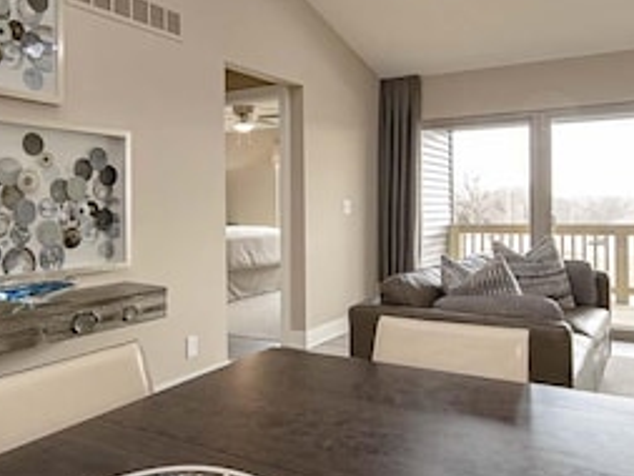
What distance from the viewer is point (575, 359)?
246 centimetres

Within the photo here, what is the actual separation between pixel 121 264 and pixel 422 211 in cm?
316

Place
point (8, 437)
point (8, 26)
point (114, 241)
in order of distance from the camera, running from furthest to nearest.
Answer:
point (114, 241) → point (8, 26) → point (8, 437)

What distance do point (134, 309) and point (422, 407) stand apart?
1867 millimetres

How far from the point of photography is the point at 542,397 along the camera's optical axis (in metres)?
1.35

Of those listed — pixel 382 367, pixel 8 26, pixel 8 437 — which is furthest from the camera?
pixel 8 26

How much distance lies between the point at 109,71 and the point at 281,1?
1.71 meters

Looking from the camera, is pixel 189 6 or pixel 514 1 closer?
pixel 189 6

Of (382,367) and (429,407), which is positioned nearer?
(429,407)

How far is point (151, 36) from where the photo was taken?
10.5 ft

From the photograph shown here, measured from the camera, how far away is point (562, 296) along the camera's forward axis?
3.85m

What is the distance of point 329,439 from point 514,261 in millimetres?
3020

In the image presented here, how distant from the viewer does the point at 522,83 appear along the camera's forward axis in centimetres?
505

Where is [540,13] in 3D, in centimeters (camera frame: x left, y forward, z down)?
(-163, 423, -164)

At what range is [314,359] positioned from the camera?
169 centimetres

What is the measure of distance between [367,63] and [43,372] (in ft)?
14.9

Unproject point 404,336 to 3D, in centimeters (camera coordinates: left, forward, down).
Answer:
(-28, 183, 31)

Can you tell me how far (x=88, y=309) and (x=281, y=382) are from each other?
142cm

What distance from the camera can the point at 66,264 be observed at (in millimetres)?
2786

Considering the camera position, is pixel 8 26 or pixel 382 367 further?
pixel 8 26

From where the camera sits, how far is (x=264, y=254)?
19.9 feet

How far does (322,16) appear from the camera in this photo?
15.3ft

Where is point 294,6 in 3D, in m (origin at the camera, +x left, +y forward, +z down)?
(0.16, 4.35, -1.74)
